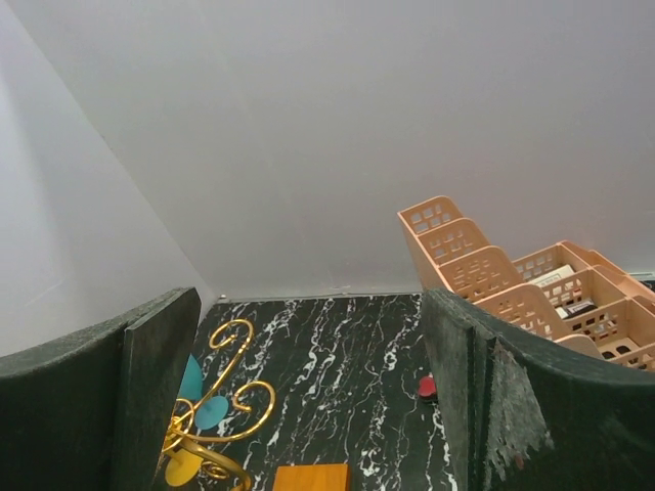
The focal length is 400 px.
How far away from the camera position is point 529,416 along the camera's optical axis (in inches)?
2.84

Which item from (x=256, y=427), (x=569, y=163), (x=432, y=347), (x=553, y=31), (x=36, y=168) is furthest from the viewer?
(x=36, y=168)

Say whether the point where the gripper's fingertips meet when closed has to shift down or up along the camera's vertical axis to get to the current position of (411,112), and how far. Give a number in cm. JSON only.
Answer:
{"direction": "up", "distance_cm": 24.8}

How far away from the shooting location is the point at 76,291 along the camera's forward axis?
0.84m

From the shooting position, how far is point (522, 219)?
28.79 inches

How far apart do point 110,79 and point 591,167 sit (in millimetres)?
913

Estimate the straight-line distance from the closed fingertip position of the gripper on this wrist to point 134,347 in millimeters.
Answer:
66

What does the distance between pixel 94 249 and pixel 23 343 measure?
0.750ft

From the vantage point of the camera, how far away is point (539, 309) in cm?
43.5

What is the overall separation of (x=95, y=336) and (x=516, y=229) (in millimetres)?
772

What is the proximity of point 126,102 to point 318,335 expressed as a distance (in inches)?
25.27

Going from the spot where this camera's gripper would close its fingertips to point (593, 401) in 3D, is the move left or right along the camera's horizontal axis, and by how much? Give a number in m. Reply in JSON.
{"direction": "right", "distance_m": 0.045}

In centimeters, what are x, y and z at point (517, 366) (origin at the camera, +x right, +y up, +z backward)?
(3.6, -2.3, -7.7)

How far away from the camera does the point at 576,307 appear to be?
0.64m

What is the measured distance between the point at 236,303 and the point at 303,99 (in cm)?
59.6

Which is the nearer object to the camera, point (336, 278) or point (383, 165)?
point (383, 165)

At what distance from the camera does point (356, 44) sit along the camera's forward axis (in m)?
0.64

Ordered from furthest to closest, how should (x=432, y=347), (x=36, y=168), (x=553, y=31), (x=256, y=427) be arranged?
(x=36, y=168) > (x=256, y=427) > (x=553, y=31) > (x=432, y=347)

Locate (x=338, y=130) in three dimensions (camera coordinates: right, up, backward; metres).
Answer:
(0.018, 0.218, -0.738)

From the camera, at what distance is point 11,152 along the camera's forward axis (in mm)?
757

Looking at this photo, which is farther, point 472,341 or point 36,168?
point 36,168

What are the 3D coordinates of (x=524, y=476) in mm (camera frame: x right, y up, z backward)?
(38, -44, -78)

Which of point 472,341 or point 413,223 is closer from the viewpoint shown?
point 472,341

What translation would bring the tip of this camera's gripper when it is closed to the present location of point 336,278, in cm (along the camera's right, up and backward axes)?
(2.7, -5.4, -82.3)

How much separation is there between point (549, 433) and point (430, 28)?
64.4cm

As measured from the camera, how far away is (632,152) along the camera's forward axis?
60.5cm

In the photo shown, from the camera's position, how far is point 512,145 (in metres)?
0.66
